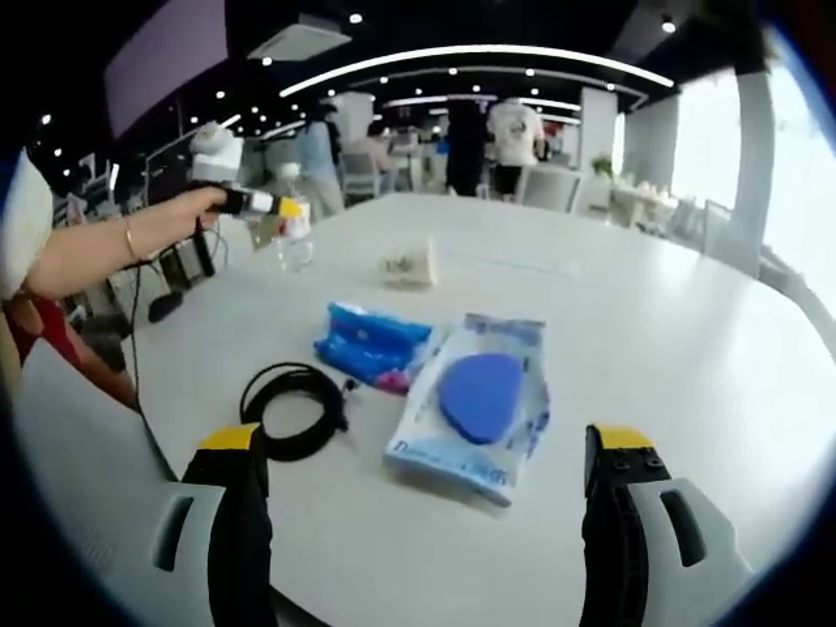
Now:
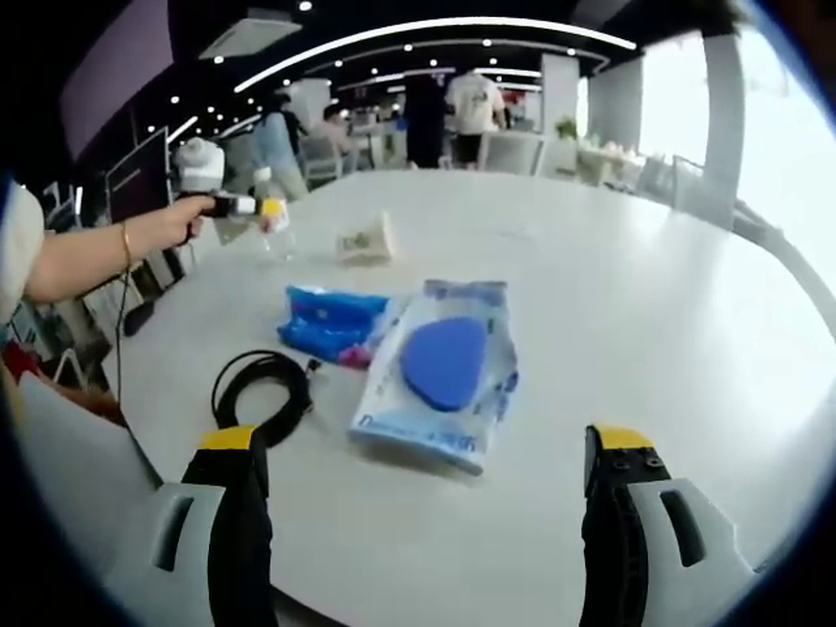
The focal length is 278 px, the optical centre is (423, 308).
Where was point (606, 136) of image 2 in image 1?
[641, 175]
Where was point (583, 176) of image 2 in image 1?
[615, 215]
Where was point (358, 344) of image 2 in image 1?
[398, 370]
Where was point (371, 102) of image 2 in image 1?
[413, 122]
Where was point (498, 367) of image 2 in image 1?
[531, 406]
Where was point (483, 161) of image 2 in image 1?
[521, 194]
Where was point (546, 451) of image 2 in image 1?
[568, 488]
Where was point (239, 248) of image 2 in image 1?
[275, 255]
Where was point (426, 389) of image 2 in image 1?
[461, 421]
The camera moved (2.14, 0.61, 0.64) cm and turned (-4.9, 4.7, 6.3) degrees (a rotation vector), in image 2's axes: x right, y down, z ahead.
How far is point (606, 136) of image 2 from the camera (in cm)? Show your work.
In image 1: (641, 175)
Lens distortion: too large to triangulate
Estimated depth: about 355.6 cm
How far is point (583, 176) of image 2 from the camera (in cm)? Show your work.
In image 1: (615, 215)
Lens distortion: too large to triangulate
Estimated depth: about 339.1 cm
